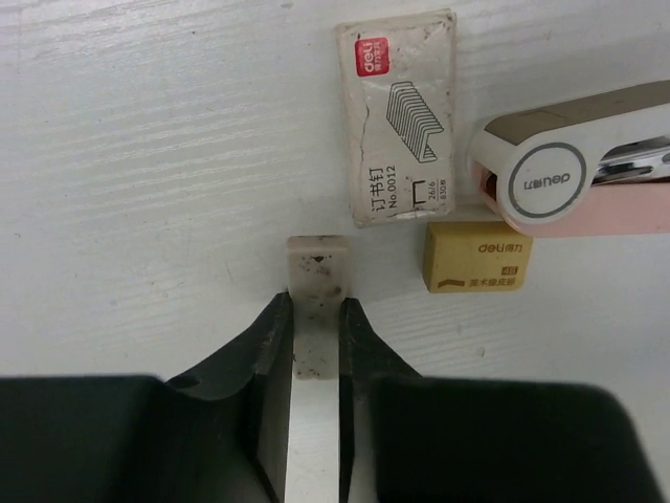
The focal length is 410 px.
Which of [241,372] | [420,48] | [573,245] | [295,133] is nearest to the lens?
[241,372]

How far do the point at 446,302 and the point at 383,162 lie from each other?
65mm

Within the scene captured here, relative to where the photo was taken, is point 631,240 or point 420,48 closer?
point 420,48

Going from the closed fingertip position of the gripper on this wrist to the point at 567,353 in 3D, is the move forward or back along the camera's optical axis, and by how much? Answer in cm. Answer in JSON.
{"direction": "forward", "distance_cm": 1.9}

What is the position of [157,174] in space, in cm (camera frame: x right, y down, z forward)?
(-5.4, -2.6, 12.6)

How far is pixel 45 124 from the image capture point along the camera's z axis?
118 mm

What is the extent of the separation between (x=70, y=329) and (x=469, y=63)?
0.162m

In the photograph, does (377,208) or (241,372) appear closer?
(241,372)

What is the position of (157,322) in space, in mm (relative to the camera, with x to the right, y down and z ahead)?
(-64, 24, 150)

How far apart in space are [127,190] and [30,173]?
0.094ft

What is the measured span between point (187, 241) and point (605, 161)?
0.418 ft

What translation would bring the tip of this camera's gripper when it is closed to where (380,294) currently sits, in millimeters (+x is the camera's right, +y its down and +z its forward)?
(24, -3, 1)

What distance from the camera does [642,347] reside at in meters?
0.169

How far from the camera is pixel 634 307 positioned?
0.522ft

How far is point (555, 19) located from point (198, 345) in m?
0.157

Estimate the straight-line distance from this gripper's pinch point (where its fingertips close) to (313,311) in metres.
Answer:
0.008

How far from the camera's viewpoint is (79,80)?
0.113 m

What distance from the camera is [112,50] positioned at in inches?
4.34

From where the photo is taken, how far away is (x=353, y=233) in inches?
5.45

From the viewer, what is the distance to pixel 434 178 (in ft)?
0.381

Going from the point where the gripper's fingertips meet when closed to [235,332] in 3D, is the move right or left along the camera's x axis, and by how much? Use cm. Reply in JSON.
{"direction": "left", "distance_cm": 3.1}

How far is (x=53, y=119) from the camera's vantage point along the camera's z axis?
117mm

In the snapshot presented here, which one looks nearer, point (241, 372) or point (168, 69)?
point (241, 372)

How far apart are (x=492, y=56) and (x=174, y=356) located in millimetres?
150

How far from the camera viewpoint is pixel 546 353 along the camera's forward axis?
167mm

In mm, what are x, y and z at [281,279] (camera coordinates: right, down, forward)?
(-18, 7, 145)

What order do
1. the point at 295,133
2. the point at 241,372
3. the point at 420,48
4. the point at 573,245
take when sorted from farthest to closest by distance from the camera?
1. the point at 573,245
2. the point at 295,133
3. the point at 420,48
4. the point at 241,372
